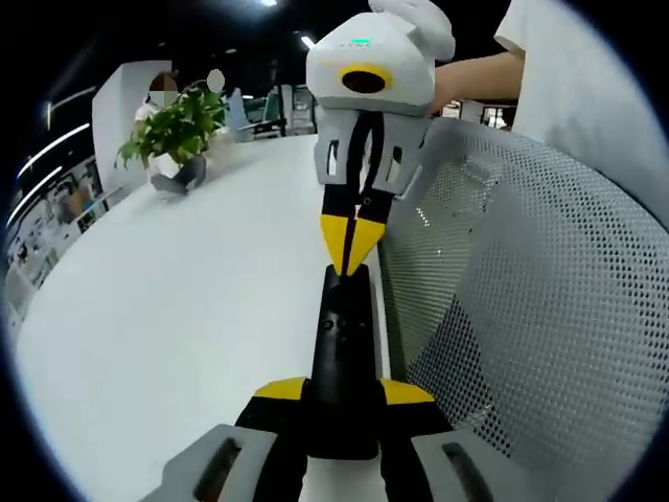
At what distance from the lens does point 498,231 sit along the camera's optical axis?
13.7 centimetres

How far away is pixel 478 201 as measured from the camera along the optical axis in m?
0.159

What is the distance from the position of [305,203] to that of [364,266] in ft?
0.640

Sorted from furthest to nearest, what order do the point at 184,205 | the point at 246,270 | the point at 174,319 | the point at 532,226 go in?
the point at 184,205, the point at 246,270, the point at 174,319, the point at 532,226

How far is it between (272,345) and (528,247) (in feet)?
0.627

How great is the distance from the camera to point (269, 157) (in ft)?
2.169

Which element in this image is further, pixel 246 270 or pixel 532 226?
pixel 246 270

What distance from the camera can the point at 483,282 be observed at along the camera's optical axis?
0.457ft

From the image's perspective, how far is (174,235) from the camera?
26.9 cm

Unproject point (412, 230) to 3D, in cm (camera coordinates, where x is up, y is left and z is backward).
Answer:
(4.0, -6.8, -21.9)

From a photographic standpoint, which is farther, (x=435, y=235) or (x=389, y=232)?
(x=389, y=232)

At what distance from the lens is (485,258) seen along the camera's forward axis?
0.143m

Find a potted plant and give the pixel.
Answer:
(178, 131)

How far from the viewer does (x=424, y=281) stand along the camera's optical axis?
0.602 ft

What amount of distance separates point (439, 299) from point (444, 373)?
60mm

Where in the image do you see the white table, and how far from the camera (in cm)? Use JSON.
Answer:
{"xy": [188, 303], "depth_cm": 16.9}

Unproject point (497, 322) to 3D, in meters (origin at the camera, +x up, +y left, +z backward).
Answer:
(-0.036, -0.100, -0.120)

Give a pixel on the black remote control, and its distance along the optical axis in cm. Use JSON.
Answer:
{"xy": [343, 361], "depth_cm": 10.9}

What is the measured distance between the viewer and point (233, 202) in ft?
1.145

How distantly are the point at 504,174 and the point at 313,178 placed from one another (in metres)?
0.377
